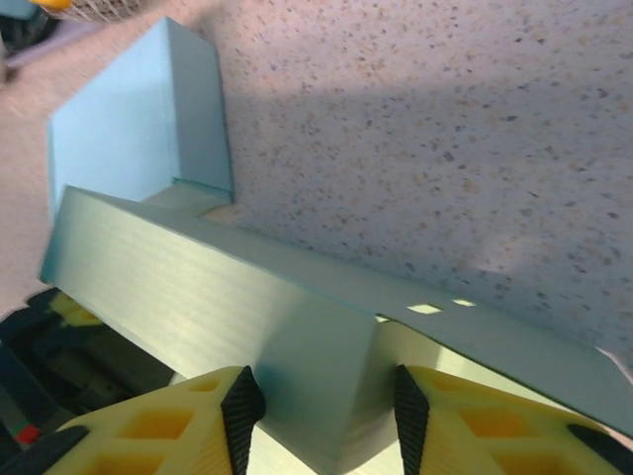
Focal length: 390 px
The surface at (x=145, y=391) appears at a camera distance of 0.181 meters.
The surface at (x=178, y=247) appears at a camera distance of 0.116 meters.
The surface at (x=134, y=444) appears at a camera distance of 0.059 meters.
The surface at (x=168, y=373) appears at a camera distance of 0.192 meters.
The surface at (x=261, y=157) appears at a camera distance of 0.232 meters.
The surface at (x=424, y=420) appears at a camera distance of 0.070 meters.
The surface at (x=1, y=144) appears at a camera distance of 0.464 meters.
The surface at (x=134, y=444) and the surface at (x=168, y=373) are 0.145 meters apart.
